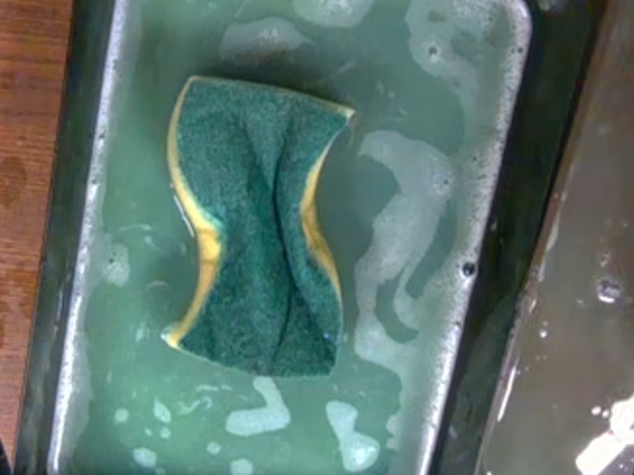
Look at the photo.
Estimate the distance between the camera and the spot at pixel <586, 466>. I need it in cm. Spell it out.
Thirty-two centimetres.

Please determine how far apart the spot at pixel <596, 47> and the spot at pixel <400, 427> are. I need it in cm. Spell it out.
Twenty centimetres.

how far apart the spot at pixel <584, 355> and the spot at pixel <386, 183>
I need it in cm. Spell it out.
Thirteen centimetres.

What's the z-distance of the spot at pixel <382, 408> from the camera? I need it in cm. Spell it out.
Twenty-nine centimetres.

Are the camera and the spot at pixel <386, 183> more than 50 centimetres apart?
No.

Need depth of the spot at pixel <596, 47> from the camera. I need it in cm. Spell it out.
Twenty-eight centimetres.

